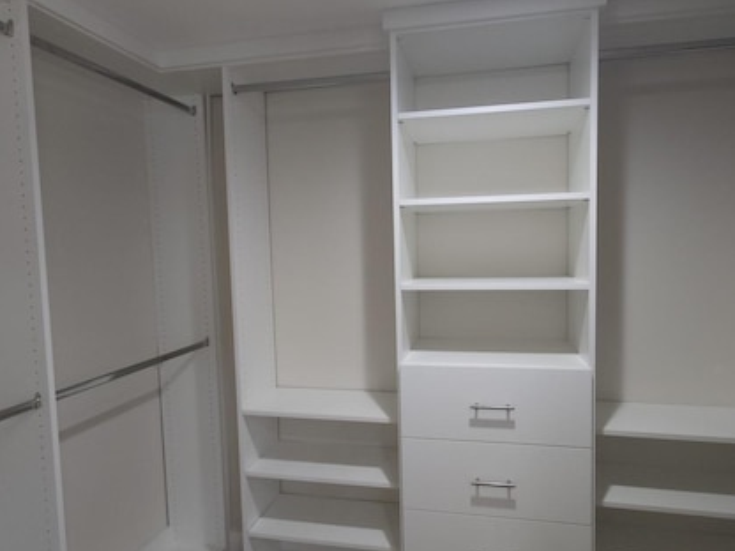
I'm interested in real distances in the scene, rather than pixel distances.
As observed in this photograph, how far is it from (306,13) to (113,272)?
1347mm

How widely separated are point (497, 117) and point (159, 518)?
2432mm

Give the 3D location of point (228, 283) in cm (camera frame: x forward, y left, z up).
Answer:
(238, 69, -4)

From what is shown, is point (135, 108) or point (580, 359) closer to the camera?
point (580, 359)

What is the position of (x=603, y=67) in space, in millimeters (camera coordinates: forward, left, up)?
(1811, -954, 835)

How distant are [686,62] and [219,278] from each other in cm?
224

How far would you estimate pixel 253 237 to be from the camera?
2100 mm

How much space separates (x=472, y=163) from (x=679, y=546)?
174 cm

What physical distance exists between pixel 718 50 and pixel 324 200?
5.53 ft

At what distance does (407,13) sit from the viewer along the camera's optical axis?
1.60m

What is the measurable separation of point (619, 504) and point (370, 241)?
4.65ft

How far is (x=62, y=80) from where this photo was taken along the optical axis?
6.09 ft

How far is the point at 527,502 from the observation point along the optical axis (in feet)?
5.17

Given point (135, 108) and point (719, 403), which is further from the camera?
point (135, 108)

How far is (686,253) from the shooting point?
1777 mm

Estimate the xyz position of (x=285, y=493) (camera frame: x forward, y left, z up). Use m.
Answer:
(2.26, 0.39, -1.06)

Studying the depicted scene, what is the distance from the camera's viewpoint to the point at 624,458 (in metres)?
1.89

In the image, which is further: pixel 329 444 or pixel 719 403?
pixel 329 444

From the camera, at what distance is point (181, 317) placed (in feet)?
7.70

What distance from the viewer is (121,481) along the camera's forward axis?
213cm

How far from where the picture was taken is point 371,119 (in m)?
2.08
